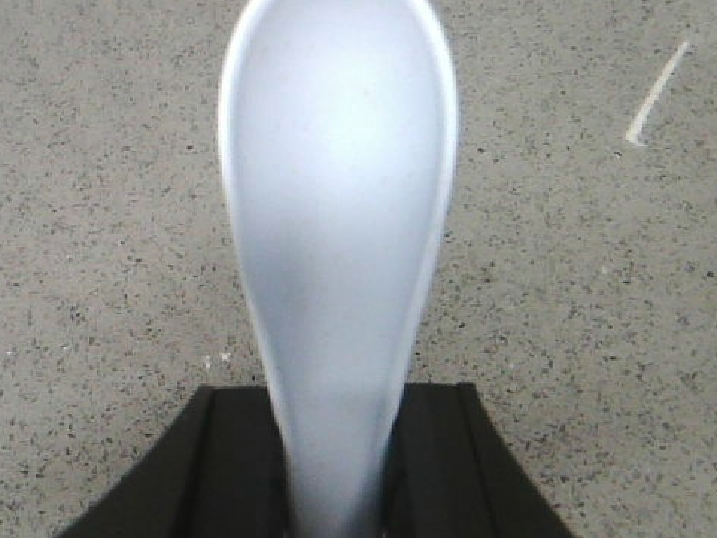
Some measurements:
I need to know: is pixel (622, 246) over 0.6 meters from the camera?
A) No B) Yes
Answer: A
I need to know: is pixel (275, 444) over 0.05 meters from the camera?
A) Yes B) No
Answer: A
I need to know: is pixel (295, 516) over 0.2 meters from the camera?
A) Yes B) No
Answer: B
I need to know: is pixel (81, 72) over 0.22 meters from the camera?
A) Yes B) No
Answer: A
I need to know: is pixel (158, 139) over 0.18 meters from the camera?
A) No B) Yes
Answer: B
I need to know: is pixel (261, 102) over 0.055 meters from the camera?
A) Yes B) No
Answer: A
